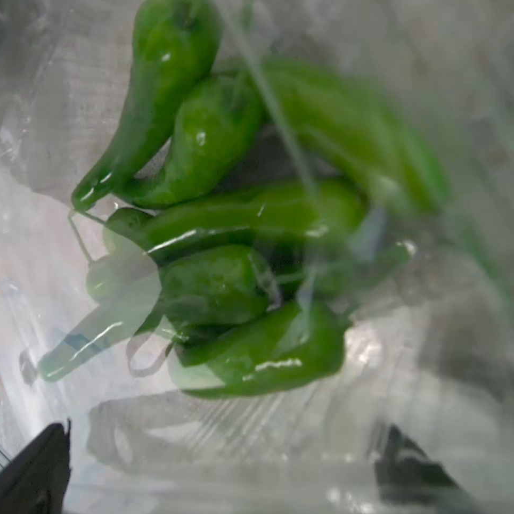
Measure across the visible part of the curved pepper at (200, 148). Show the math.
Physical size ~ 1.9 cm
Endpoints: (175, 129), (229, 170)
Apparent size = sqrt((229 - 175)**2 + (170 - 129)**2) = 68 px
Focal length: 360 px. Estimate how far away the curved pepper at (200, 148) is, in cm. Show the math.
Depth = focal length * physical size / apparent size = 360 * 1.9 / 68 = 10.1 cm
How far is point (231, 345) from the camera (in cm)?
10.9
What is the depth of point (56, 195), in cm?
22.9
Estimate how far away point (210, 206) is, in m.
0.112
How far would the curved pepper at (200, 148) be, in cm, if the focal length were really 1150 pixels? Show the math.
Depth = focal length * physical size / apparent size = 1150 * 1.9 / 68 = 32.1 cm
